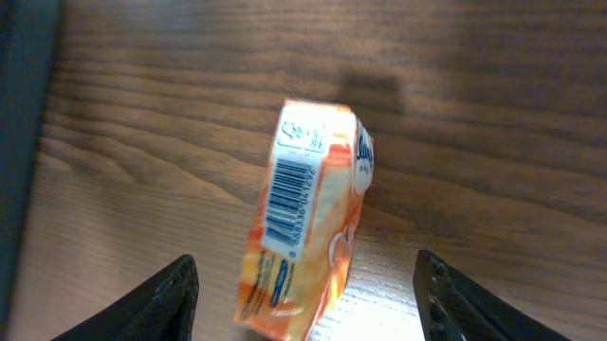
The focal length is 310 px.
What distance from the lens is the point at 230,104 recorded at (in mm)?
169

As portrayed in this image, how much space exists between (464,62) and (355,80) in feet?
0.15

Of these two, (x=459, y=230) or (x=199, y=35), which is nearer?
(x=459, y=230)

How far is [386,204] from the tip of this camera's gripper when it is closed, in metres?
0.06

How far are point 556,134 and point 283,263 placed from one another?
0.11 metres

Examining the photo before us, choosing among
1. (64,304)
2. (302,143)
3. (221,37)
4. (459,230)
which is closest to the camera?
(302,143)

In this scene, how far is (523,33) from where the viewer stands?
0.12 m

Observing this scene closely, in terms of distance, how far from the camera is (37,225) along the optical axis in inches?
8.57

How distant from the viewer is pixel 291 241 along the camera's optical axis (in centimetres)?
9.3

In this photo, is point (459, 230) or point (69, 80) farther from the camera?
point (69, 80)

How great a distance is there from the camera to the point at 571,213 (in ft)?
0.36

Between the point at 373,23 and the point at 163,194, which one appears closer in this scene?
the point at 373,23

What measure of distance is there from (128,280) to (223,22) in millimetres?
163

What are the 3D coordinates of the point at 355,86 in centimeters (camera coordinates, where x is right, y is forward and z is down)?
(2.6, 14.5, -3.9)

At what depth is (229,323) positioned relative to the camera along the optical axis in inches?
6.12

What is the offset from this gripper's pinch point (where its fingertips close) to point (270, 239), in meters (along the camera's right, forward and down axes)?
(-0.009, 0.002, -0.013)

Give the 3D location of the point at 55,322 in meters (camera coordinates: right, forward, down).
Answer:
(-0.162, 0.201, 0.101)

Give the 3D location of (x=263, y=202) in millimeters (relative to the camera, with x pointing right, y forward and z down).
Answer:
(-12, 99, 11)

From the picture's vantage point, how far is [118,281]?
18.5 centimetres

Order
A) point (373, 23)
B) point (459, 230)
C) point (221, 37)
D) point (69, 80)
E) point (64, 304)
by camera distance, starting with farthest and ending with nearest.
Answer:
point (69, 80) → point (64, 304) → point (221, 37) → point (373, 23) → point (459, 230)

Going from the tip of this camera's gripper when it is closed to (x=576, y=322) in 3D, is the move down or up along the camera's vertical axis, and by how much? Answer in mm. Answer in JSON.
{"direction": "down", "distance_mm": 19}

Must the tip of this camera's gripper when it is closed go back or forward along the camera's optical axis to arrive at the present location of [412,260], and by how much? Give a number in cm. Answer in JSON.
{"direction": "forward", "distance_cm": 3.4}

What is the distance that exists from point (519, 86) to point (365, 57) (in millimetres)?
64

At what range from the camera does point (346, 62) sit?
0.15 metres

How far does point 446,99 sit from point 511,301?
0.271 ft

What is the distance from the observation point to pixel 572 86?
11.5cm

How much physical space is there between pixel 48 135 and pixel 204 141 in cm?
14.1
